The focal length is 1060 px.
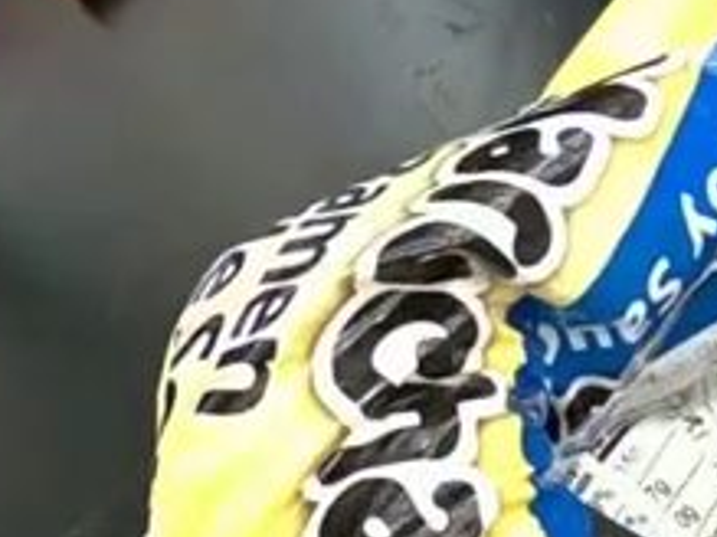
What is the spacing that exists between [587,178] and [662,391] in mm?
25

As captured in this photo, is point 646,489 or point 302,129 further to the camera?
point 302,129

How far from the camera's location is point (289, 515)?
0.08 meters

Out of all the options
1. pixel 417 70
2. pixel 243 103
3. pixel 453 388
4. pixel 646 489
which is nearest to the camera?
pixel 453 388

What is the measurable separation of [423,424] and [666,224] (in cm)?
3.3

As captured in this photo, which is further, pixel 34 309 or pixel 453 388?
pixel 34 309

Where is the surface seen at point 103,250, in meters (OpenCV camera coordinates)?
(-0.059, -0.004, 0.242)

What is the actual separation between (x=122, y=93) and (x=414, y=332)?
0.651 feet

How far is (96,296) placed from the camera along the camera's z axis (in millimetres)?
236

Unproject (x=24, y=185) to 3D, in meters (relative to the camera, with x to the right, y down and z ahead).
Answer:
(-0.088, -0.022, 0.279)

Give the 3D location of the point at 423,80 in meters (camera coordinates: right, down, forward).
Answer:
(0.012, -0.035, 0.206)

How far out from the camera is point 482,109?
193mm

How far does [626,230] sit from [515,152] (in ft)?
0.04

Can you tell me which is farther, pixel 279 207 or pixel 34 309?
pixel 34 309

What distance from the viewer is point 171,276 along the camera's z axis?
0.22 meters

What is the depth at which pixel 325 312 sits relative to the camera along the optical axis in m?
0.09

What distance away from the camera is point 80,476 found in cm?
21.0

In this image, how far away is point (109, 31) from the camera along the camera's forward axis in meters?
0.29

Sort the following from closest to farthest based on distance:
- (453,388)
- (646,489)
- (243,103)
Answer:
(453,388) → (646,489) → (243,103)

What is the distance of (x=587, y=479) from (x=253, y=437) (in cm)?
3.9

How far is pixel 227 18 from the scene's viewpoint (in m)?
0.26

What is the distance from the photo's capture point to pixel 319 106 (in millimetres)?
221

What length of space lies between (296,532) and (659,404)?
4.7cm
